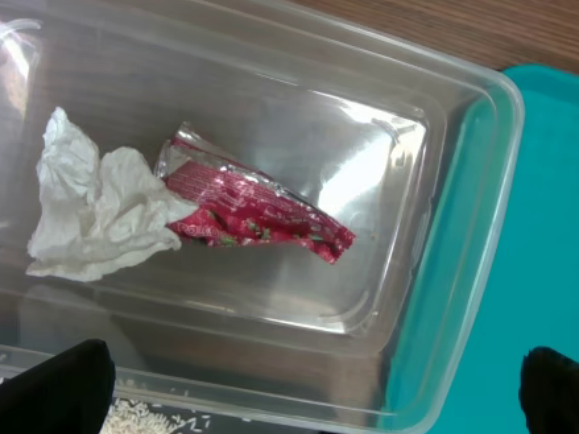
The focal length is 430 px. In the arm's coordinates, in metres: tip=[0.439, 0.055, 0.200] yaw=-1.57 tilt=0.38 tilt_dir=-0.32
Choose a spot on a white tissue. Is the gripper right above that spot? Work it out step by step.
White tissue: at (111, 206)
Going straight down, the gripper lands at: (282, 241)
Offset right in the image ≈ -0.096 m
Offset up in the image ≈ 0.022 m
Image right, in the arm's axes = (cos(yaw), sin(yaw)) = (cos(-1.57), sin(-1.57)) = (0.001, -1.000)
Image up, in the arm's axes = (-sin(yaw), cos(yaw)) = (1.000, 0.001)
Move = offset right × image right + offset up × image up = -0.096 × (0.001, -1.000) + 0.022 × (1.000, 0.001) = (0.022, 0.096) m
Goal = tip + move = (0.439, 0.055) + (0.022, 0.096) = (0.461, 0.151) m
Distance to move = √(0.022² + 0.096²) = 0.098 m
Lined up (within 0.02 m)? 0.098 ≥ 0.02, so no
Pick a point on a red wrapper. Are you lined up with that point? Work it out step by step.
Red wrapper: at (252, 213)
Going straight down, the gripper lands at: (282, 241)
Offset right in the image ≈ -0.018 m
Offset up in the image ≈ 0.018 m
Image right, in the arm's axes = (cos(yaw), sin(yaw)) = (cos(-1.57), sin(-1.57)) = (0.001, -1.000)
Image up, in the arm's axes = (-sin(yaw), cos(yaw)) = (1.000, 0.001)
Move = offset right × image right + offset up × image up = -0.018 × (0.001, -1.000) + 0.018 × (1.000, 0.001) = (0.018, 0.018) m
Goal = tip + move = (0.439, 0.055) + (0.018, 0.018) = (0.457, 0.073) m
Distance to move = √(0.018² + 0.018²) = 0.025 m
Lined up (within 0.02 m)? 0.025 ≥ 0.02, so no
